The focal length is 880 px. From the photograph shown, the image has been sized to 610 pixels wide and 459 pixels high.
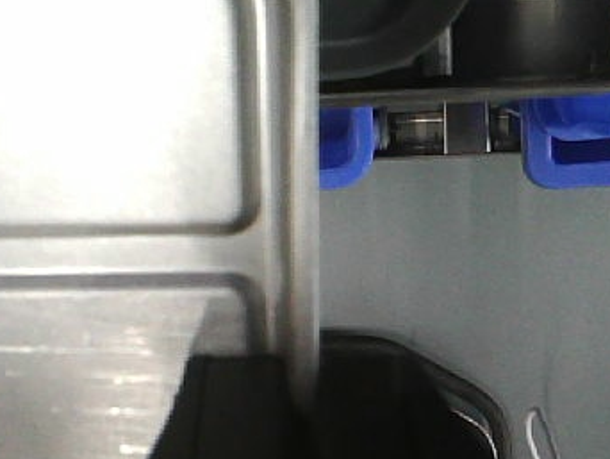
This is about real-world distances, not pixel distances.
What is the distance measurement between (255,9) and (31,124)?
3.6cm

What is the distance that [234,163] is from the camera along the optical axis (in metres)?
0.12

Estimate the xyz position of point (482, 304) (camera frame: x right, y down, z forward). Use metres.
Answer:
(0.212, 0.089, 1.069)

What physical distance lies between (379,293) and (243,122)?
3.177ft

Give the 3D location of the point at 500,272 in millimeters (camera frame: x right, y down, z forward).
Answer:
(232, 50, 1060)

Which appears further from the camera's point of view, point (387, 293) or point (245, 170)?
point (387, 293)

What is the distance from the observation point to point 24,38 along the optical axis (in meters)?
0.12

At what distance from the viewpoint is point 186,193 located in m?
0.12

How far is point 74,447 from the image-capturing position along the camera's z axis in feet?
0.45

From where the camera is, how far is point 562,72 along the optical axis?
262 mm

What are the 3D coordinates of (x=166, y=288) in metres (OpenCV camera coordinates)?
(-0.020, 0.008, 0.127)

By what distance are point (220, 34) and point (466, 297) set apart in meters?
0.98

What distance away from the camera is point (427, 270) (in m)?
1.07

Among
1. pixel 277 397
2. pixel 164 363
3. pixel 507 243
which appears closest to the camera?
pixel 277 397

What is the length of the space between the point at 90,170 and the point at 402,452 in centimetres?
6.0

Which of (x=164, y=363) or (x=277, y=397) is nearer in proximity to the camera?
(x=277, y=397)

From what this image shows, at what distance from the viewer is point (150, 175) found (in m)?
0.12

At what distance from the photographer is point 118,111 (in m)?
0.12

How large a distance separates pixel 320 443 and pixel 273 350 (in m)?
0.03

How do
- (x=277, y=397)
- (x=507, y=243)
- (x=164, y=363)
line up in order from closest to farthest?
1. (x=277, y=397)
2. (x=164, y=363)
3. (x=507, y=243)

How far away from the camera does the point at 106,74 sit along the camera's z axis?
0.393ft

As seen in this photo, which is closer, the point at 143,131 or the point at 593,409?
the point at 143,131
